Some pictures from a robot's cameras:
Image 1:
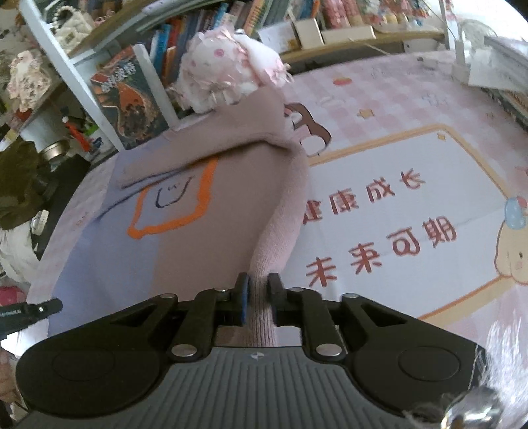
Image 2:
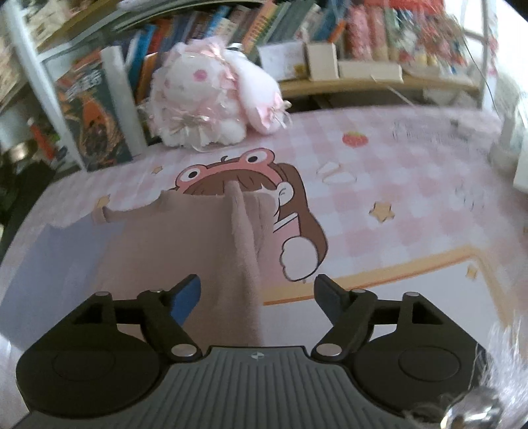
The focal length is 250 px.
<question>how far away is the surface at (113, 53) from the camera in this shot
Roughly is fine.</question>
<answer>31 cm, roughly.</answer>
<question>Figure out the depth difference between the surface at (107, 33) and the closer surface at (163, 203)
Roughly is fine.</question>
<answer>18 cm, approximately.</answer>
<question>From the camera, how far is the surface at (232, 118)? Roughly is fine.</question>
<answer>That's 33 cm.</answer>
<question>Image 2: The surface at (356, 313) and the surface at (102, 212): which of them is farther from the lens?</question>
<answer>the surface at (102, 212)</answer>
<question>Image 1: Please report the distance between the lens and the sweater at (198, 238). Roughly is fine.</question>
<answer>It's roughly 25 cm from the lens.</answer>
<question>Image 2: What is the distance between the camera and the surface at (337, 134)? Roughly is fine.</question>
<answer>Close to 32 cm.</answer>
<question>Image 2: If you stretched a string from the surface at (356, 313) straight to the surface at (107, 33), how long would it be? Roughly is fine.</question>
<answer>Just about 82 cm.</answer>
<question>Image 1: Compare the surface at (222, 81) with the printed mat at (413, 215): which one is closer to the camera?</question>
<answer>The printed mat at (413, 215).</answer>
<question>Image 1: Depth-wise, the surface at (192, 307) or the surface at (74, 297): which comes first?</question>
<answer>Should be the surface at (192, 307).</answer>
